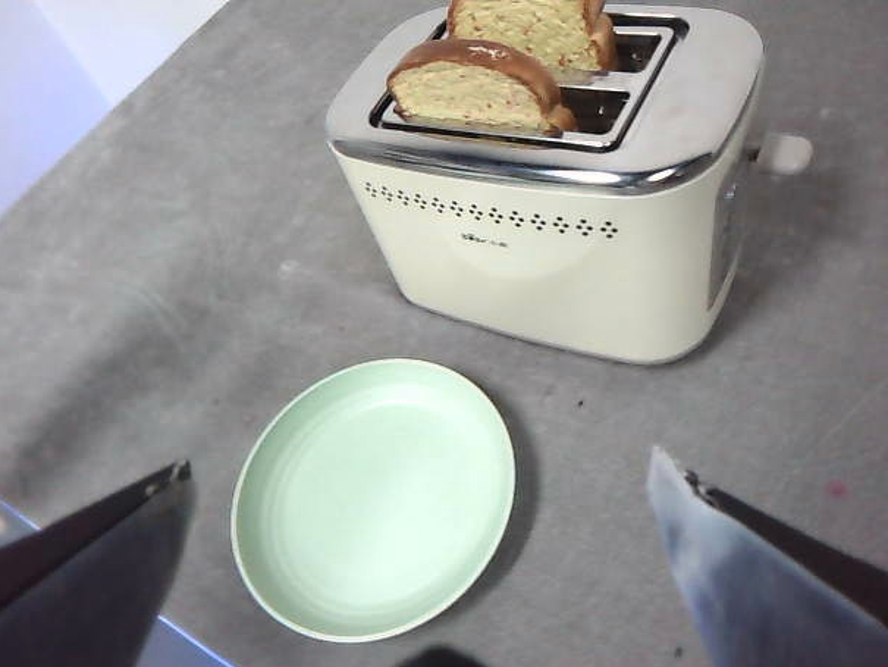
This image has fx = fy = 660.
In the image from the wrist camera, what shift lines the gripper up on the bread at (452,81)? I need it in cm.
right: 1.3 / up: 7.8

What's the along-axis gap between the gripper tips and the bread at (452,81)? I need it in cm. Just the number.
28.1

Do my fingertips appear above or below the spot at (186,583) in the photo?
above

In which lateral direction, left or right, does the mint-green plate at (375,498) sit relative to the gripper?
left

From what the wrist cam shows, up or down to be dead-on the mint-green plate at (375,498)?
down

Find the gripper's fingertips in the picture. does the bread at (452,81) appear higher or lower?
higher

